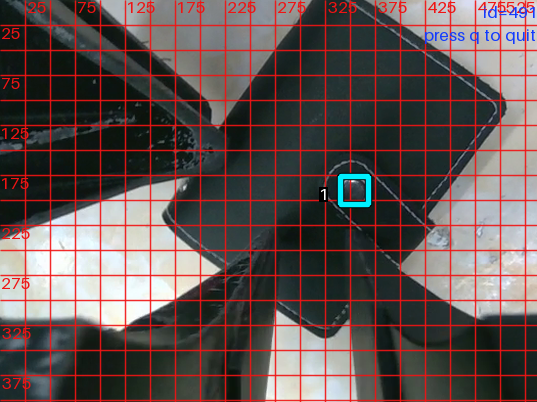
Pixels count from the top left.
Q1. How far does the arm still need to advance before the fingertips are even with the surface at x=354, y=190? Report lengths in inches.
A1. 0.6 inches.

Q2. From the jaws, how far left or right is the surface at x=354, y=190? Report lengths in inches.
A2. Right 0.5 inches.

